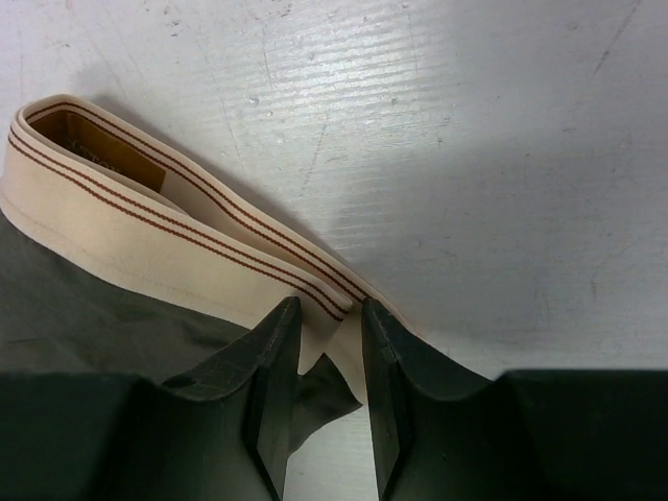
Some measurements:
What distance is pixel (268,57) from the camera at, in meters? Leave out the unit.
0.129
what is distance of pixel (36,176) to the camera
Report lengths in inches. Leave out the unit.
5.2
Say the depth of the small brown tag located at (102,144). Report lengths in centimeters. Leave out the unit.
14.4
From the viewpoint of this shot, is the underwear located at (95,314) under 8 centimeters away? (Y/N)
N.
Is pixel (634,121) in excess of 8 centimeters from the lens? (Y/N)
Y.
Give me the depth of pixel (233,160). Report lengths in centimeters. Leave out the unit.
14.6
